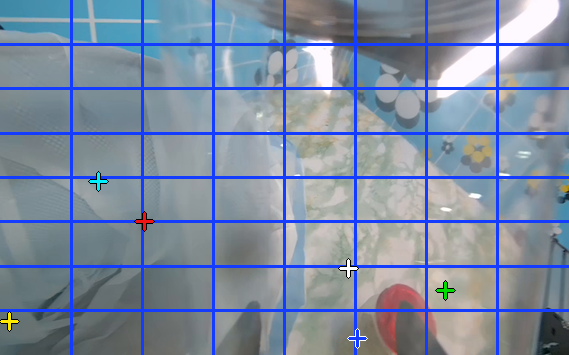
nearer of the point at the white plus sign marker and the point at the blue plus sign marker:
The point at the blue plus sign marker.
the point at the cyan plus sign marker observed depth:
27.9 centimetres.
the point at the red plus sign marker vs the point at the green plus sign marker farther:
The point at the green plus sign marker.
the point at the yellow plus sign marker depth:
28.4 centimetres.
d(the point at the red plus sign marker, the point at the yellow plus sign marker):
12.1 centimetres.
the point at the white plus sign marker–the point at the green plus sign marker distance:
14.9 centimetres.
